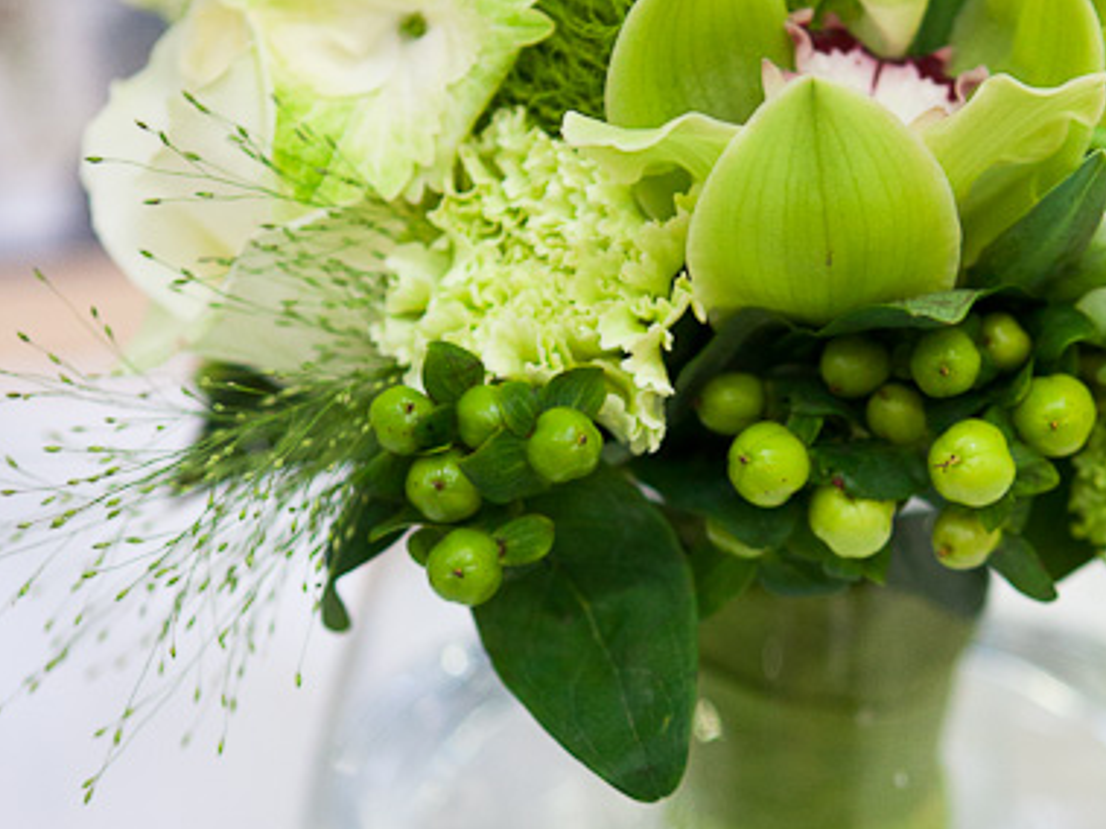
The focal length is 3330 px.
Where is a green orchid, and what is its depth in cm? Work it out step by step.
Position in the image: (844, 132)
Edges: (570, 144), (1101, 109)
Apparent size = √((1101 - 570)² + (144 - 109)²) = 532 px
Real size ≈ 7.1 cm
Depth = focal length · real size / apparent size = 3330 · 7.1 / 532 = 44.4 cm
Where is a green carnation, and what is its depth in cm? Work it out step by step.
Position in the image: (544, 272)
Edges: (439, 202), (669, 378)
Apparent size = √((669 - 439)² + (378 - 202)²) = 290 px
Real size ≈ 3.9 cm
Depth = focal length · real size / apparent size = 3330 · 3.9 / 290 = 44.8 cm
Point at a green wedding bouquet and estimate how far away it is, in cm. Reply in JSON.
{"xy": [789, 264], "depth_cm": 44.6}
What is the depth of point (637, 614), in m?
0.459
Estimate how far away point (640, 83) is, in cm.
45.4
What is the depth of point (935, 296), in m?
0.450
